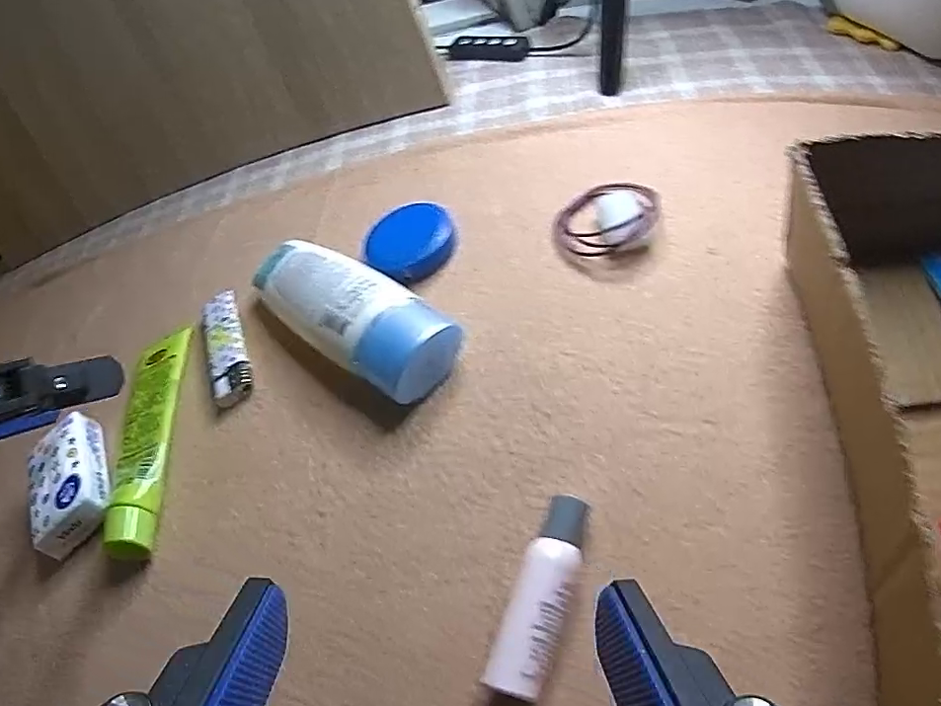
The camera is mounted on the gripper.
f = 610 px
Q1. Can I get the width of the small pink bottle? I need it in cm. Leave out the unit.
A1. 2.0

Q2. From where this photo was taken, how far away is the small pink bottle? I need it in cm. Leave out the unit.
A2. 19.2

Q3. Find the real distance, not the image one, between the small pink bottle near (532, 602) and the tissue pack near (68, 481). I need it in cm. Leave out the unit.
A3. 26.2

Q4. distance camera the blue lid
I need it in cm. Leave out the unit.
A4. 30.3

Q5. What's the z-distance of the cardboard box from the camera? I need it in cm. Leave out the unit.
A5. 14.6

